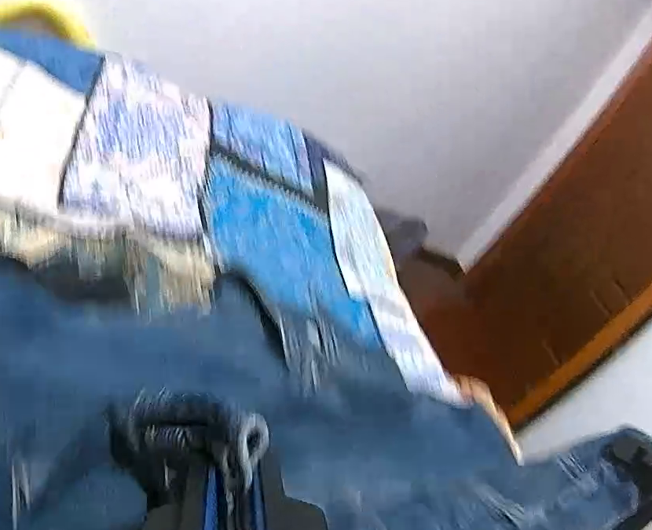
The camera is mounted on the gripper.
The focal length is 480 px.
* **distance camera to the surface at (x=309, y=440):** 0.32 m
* **the surface at (x=80, y=52) distance to camera:** 0.57 m
* **the surface at (x=390, y=1) depth:** 1.38 m
* **3D dist the surface at (x=368, y=185) to the surface at (x=390, y=1):** 0.77 m
* **shallower of the surface at (x=445, y=17) and the surface at (x=379, y=265):** The surface at (x=379, y=265)
* **the surface at (x=368, y=185) z distance from camera:** 1.94 m
* **real distance the surface at (x=413, y=274) to the surface at (x=80, y=52):** 1.81 m
